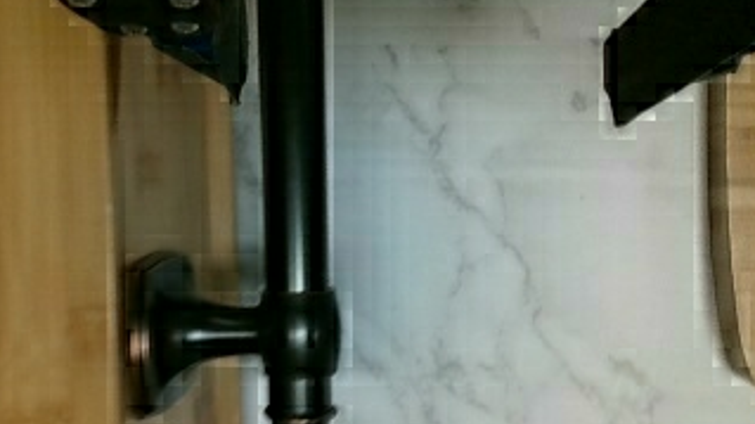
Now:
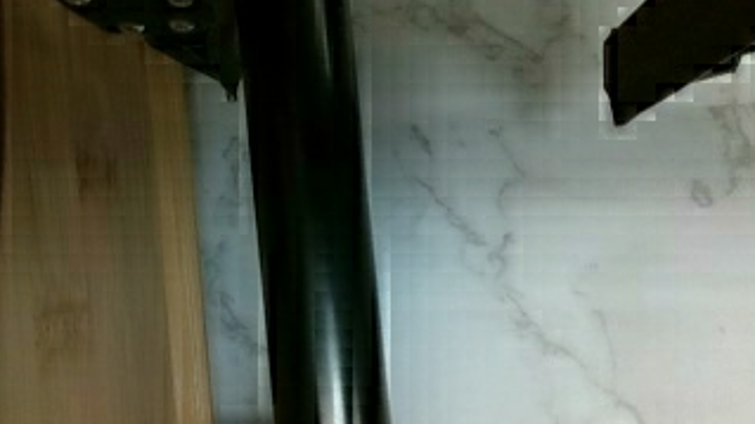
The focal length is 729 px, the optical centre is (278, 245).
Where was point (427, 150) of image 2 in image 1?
[394, 63]
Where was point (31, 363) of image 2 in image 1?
[131, 181]
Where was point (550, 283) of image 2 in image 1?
[469, 161]
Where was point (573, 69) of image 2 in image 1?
[500, 8]
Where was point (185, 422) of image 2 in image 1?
[216, 240]
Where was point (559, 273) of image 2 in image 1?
[476, 154]
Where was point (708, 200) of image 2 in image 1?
[583, 106]
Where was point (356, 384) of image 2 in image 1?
[309, 204]
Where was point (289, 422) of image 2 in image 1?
[272, 223]
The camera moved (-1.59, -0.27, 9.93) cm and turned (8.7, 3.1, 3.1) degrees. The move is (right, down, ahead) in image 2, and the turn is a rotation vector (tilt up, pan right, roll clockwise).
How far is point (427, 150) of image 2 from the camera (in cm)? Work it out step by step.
Same point in image 1: (394, 63)
Lens distortion: small
With the camera's turn undone = (394, 63) rotated by (-8.7, -3.1, -3.1) degrees = (345, 173)
Shift in x = 345 - 427 = -82 px
Pixels from centre = 345 - 278 = 67 px
Depth = (focal length * move right - pixels from centre * move ahead) / shift = (729 * (-1.59) - 67 * 9.93) / (-82) = (-1159.11 - 665.31) / (-82) = -1824.42 / (-82) = 22.2 cm
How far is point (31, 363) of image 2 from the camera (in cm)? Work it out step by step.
Same point in image 1: (131, 181)
Lens distortion: small
With the camera's turn undone = (131, 181) rotated by (-8.7, -3.1, -3.1) degrees = (89, 301)
Shift in y = 301 - 363 = -62 px
Pixels from centre = 301 - 245 = 56 px
Depth = (focal length * move down - pixels from centre * move ahead) / shift = (729 * (-0.27) - 56 * 9.93) / (-62) = (-196.83 - 556.08) / (-62) = -752.91 / (-62) = 12.1 cm
